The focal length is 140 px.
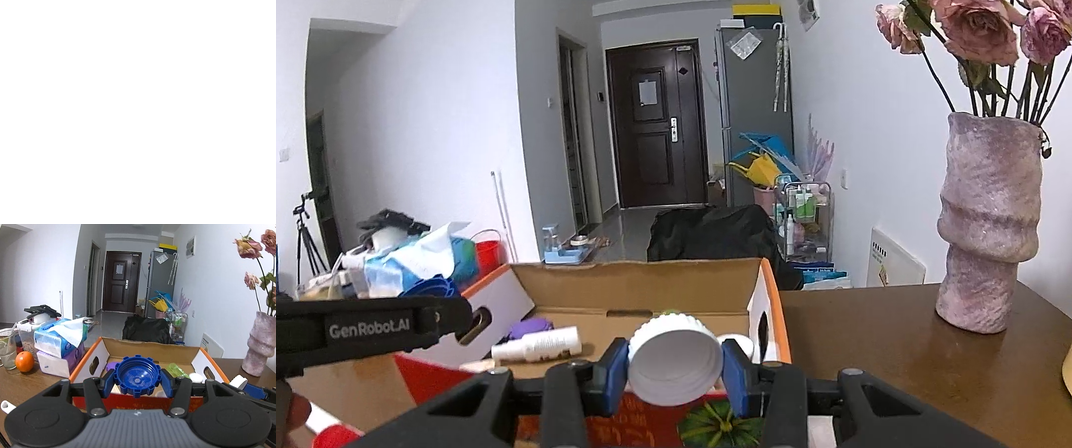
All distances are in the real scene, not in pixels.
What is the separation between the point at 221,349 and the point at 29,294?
342.9 centimetres

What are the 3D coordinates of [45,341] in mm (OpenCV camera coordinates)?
(-222, 12, 276)

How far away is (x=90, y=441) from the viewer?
0.038m

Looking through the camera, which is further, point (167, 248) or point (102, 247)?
point (102, 247)

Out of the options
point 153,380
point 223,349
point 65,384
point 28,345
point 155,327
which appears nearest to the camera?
point 65,384

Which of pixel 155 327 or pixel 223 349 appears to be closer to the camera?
pixel 223 349

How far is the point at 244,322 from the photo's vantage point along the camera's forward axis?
75.0cm

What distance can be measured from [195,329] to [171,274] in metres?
1.576

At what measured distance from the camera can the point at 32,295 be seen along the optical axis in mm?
2197

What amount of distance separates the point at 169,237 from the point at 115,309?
2.880 m

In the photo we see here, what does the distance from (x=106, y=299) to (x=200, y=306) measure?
3560mm

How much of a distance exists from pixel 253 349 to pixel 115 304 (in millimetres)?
4434

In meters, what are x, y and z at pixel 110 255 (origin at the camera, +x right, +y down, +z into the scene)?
(-0.882, -2.666, 3.895)

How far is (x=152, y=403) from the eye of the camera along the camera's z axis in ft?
0.688

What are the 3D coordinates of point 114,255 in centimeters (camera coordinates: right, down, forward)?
(-76.5, -265.6, 389.7)

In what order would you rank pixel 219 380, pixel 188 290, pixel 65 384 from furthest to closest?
pixel 188 290, pixel 219 380, pixel 65 384

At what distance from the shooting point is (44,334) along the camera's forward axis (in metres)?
0.271

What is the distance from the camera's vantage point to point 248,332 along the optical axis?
69.9 centimetres

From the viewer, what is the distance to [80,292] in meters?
2.692

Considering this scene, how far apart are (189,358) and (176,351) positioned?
55mm

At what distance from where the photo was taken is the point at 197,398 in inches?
8.05

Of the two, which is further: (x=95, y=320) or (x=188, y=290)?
(x=95, y=320)

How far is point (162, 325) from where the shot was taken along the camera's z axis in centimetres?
145.4
